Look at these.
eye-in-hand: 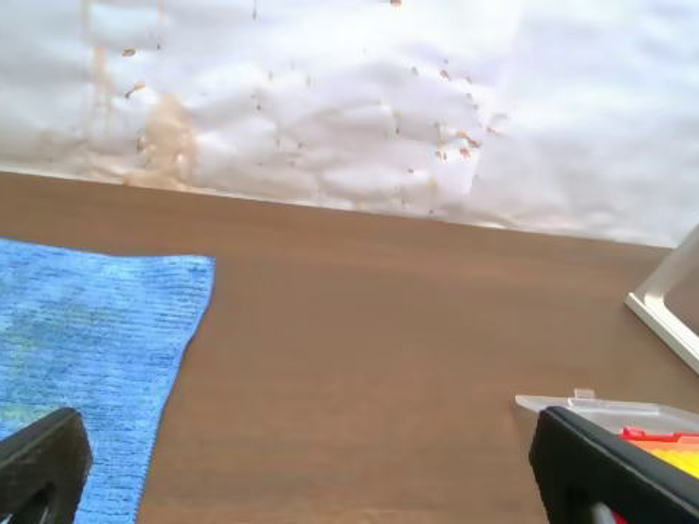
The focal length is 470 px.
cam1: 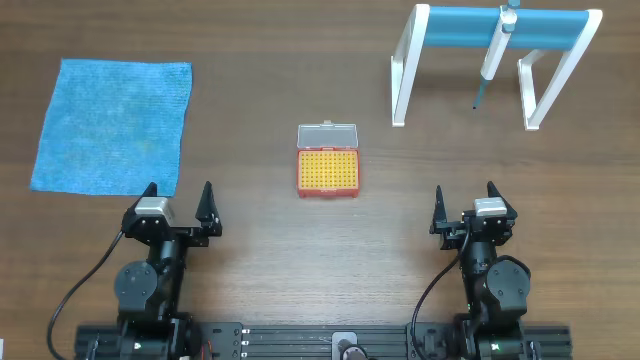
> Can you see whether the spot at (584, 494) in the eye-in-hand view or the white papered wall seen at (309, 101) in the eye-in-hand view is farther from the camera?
The white papered wall seen at (309, 101) in the eye-in-hand view, I'd say.
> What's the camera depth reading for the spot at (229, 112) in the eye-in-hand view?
Around 55.1 centimeters.
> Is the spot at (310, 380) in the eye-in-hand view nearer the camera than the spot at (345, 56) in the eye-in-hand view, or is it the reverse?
The spot at (310, 380) in the eye-in-hand view is the nearer one.
